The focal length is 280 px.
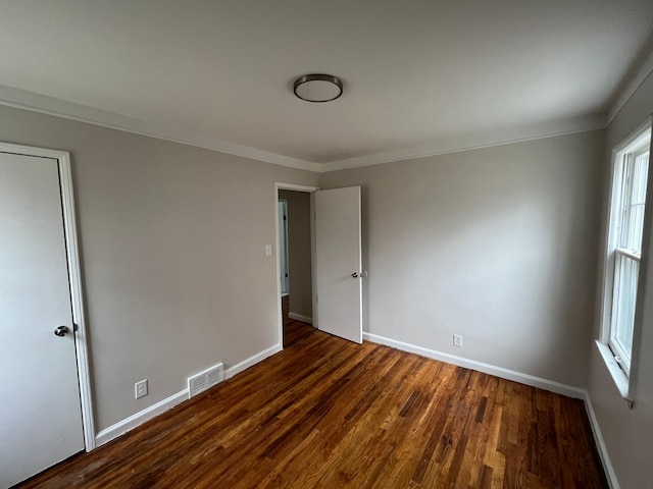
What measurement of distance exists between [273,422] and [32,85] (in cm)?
262

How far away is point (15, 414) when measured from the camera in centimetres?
162

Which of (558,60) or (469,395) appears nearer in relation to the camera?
(558,60)

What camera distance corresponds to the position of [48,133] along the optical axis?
1683mm

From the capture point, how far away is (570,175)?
2.24m

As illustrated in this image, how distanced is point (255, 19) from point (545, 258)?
2.69 m

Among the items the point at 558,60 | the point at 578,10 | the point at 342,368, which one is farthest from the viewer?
the point at 342,368

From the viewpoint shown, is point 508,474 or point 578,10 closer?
point 578,10

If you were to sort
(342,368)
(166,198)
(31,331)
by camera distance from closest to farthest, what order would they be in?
1. (31,331)
2. (166,198)
3. (342,368)

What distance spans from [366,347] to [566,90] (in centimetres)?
292

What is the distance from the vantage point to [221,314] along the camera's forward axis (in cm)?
267

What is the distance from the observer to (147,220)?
2.12 meters

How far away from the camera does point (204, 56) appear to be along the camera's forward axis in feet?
4.27

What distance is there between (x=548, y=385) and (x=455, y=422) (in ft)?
3.37

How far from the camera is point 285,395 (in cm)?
246

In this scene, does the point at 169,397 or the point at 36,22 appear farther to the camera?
the point at 169,397

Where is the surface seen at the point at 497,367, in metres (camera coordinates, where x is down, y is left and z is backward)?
(1.18, -1.64, -2.69)

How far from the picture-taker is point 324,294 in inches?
150

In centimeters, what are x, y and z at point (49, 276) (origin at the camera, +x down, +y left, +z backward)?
(20, 169, -170)

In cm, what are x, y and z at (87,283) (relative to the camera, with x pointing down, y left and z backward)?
(26, 159, -185)

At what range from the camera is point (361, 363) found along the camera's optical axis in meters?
3.00

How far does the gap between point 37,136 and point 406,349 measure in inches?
142

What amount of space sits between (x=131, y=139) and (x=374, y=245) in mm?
2542
